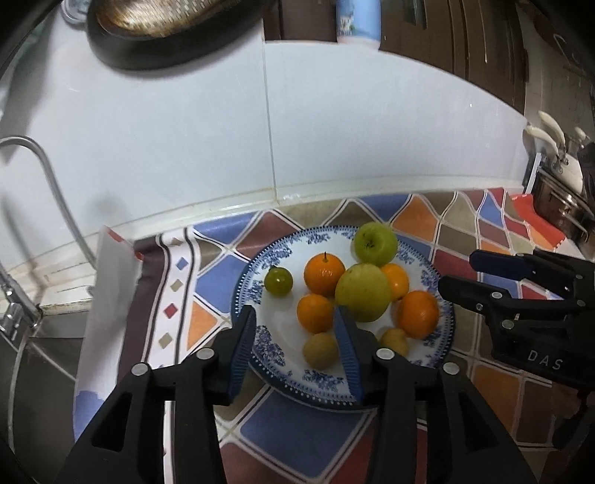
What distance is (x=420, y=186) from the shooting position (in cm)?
31.5

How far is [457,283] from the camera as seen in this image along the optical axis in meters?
0.119

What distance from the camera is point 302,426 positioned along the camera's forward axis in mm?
130

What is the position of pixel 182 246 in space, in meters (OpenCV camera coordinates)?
(-0.142, -0.009, 0.266)

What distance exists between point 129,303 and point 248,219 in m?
0.181

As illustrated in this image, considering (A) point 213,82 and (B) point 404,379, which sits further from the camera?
(A) point 213,82

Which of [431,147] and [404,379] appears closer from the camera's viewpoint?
[404,379]

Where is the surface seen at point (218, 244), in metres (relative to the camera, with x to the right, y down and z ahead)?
(-0.095, -0.010, 0.276)

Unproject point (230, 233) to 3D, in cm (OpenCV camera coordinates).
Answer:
(-7.8, -2.3, 27.0)

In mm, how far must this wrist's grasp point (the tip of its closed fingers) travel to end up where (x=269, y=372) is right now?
61

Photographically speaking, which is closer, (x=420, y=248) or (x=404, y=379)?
(x=404, y=379)

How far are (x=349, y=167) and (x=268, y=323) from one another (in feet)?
0.732

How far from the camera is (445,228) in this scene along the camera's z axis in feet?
1.006

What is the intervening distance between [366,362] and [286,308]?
0.139 metres

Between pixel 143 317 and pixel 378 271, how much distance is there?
243 mm

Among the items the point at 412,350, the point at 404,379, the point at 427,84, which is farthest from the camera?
the point at 427,84

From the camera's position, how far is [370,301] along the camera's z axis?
0.171 meters

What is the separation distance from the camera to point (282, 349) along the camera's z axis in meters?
0.174

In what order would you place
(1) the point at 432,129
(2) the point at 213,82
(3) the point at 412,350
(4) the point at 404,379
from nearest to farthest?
(4) the point at 404,379 → (3) the point at 412,350 → (2) the point at 213,82 → (1) the point at 432,129

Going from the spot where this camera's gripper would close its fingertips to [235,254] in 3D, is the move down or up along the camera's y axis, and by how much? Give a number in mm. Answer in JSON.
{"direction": "up", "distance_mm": 33}

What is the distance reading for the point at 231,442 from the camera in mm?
119

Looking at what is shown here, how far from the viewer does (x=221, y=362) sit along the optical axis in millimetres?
77

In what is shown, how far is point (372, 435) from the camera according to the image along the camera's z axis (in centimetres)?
11.9

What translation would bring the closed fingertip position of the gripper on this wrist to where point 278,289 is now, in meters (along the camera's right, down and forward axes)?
(-0.015, -0.001, 0.082)

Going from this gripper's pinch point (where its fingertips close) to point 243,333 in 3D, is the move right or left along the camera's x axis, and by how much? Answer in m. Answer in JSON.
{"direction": "left", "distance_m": 0.024}

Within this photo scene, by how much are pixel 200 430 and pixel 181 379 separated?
23mm

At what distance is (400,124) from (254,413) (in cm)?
36.6
